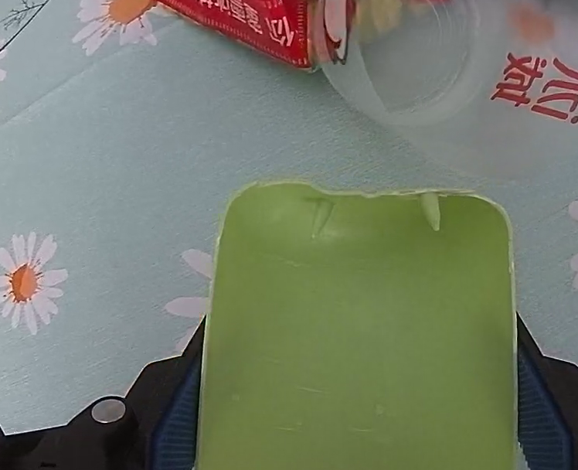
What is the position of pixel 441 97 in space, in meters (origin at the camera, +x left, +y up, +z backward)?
(-0.052, 0.047, -0.152)

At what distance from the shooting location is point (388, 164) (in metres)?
0.157

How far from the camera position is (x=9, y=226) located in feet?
0.585

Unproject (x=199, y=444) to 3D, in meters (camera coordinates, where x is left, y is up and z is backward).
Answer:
(0.020, -0.044, -0.093)

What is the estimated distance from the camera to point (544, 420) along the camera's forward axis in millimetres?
76

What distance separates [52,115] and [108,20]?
52 millimetres

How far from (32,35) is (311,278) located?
0.659ft

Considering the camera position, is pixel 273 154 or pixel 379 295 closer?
pixel 379 295

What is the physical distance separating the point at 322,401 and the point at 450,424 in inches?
1.12

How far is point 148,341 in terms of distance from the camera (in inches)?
6.16

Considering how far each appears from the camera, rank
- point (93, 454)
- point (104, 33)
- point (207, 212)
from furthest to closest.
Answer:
point (104, 33) → point (207, 212) → point (93, 454)

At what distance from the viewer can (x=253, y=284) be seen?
110mm

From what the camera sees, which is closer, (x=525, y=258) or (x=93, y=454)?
(x=93, y=454)

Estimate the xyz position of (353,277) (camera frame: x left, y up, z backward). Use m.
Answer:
(-0.015, -0.010, -0.113)

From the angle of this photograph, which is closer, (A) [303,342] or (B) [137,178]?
(A) [303,342]

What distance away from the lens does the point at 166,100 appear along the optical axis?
0.179 meters

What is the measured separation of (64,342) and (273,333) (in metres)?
0.100

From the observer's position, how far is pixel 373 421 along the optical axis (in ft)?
0.322

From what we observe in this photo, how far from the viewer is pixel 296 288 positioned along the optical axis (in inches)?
4.41

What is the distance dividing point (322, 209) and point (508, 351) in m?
0.056

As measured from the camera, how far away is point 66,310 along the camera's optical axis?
0.539 ft

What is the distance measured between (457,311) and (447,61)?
8.9 cm

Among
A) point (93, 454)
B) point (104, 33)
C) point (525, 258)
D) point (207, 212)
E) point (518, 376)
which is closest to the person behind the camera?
point (93, 454)
